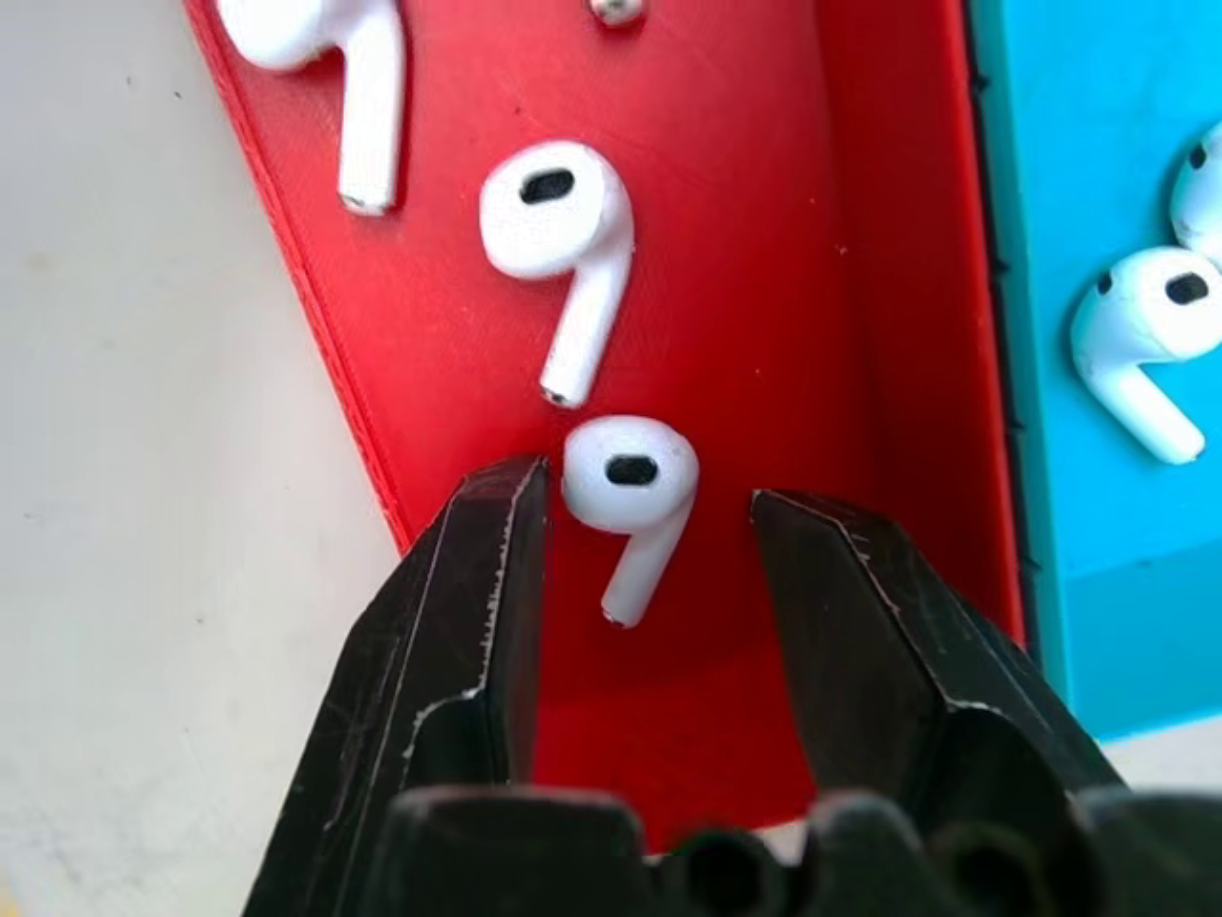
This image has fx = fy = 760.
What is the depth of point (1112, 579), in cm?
11.0
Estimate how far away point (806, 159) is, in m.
0.096
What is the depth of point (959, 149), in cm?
6.9
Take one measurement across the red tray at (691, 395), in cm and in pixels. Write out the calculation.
Physical size ≈ 7.7 cm
Edges: (354, 429), (996, 365)
Size in pixels = √((996 − 354)² + (429 − 365)²) = 645 px
